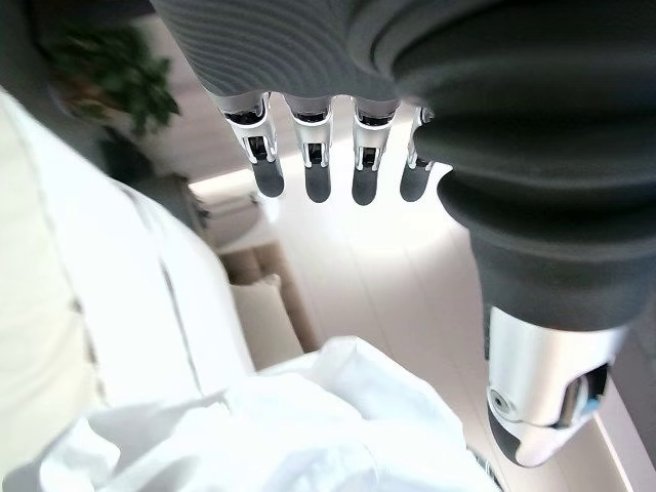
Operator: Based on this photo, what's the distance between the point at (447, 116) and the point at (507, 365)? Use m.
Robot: 0.064 m
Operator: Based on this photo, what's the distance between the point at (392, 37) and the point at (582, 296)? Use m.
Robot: 0.062 m
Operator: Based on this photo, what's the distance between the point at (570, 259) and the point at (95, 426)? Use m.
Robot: 0.210 m
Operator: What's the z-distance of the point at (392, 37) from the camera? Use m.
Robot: 0.057 m
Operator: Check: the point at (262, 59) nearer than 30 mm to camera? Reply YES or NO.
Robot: NO
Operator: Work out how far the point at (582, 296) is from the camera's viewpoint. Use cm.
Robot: 6.5 cm
